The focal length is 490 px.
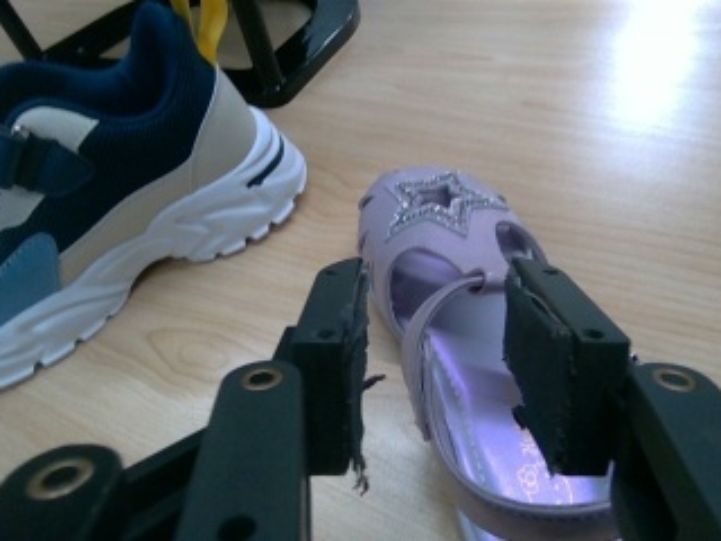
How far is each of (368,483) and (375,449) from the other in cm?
1.2

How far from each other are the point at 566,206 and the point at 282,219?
0.480ft

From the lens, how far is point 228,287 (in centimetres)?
24.4

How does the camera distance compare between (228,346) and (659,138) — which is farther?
(659,138)

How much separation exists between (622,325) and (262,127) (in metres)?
0.19

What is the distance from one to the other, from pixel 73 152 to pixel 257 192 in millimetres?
80

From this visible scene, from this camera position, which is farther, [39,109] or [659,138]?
[659,138]

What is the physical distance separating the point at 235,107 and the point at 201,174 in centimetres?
3.7

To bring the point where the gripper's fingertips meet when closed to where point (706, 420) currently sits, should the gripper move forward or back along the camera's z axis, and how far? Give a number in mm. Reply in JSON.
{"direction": "back", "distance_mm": 54}

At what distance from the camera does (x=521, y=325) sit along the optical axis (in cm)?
9.1

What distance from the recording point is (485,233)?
6.92 inches

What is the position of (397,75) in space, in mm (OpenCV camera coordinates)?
(27, -142, 355)

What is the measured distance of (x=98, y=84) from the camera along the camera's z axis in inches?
9.41

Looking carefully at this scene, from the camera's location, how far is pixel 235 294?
240mm

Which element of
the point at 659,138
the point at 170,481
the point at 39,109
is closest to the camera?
the point at 170,481

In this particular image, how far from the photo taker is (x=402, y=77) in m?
0.35

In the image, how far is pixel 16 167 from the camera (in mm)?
188

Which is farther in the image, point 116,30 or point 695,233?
point 116,30

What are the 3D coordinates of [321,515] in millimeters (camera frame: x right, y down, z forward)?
(-13, 83, 166)

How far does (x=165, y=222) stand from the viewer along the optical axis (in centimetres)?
23.4

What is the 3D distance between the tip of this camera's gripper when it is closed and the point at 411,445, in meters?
0.09

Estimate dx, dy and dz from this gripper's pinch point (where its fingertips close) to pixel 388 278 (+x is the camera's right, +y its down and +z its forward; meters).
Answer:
(-0.006, -0.003, 0.070)

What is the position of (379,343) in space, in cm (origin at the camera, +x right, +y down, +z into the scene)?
(0.8, 3.1, 20.6)

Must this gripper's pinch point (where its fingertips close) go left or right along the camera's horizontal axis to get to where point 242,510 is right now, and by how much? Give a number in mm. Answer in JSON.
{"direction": "left", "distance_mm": 28}

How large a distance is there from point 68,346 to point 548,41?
362 mm

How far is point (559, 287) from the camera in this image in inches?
3.43

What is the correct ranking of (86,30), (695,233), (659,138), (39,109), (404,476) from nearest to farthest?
(404,476) → (39,109) → (695,233) → (659,138) → (86,30)
